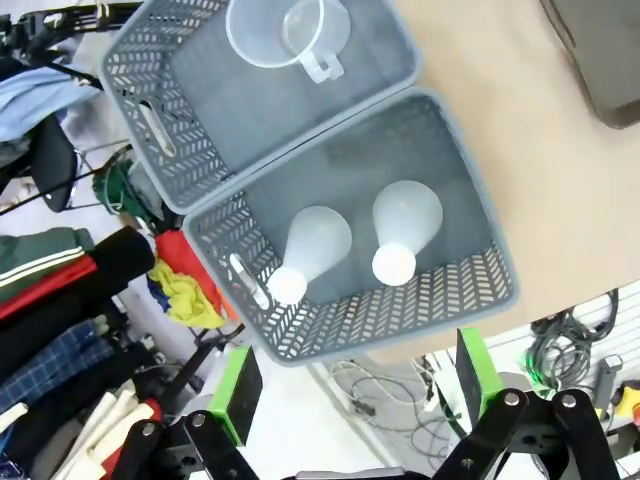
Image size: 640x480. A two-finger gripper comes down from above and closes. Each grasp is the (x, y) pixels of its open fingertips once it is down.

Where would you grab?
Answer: [[278, 245], [317, 298]]

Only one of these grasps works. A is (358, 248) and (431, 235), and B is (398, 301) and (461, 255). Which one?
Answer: A

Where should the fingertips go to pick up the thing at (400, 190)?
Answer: [[363, 256], [430, 247]]

